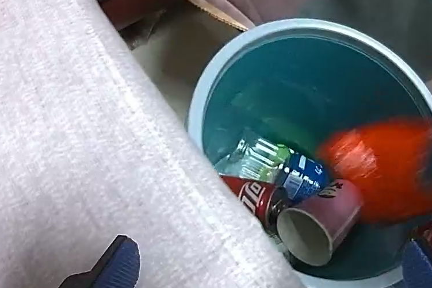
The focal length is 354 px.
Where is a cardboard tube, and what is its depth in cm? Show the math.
Pixel: (319, 228)
Edge pixels: (309, 196), (337, 247)
Size in the image = √((337 - 309)² + (247 - 196)²) = 58 px
Actual size ≈ 6.1 cm
Distance from the camera = focal length · actual size / size in the image = 354 · 6.1 / 58 = 37.2 cm
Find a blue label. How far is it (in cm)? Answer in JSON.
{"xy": [306, 177], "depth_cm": 42.1}
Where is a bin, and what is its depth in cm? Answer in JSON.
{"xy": [210, 96], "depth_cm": 25.9}
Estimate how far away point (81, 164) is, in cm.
15.0
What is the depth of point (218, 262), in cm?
15.2
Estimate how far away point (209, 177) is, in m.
0.171
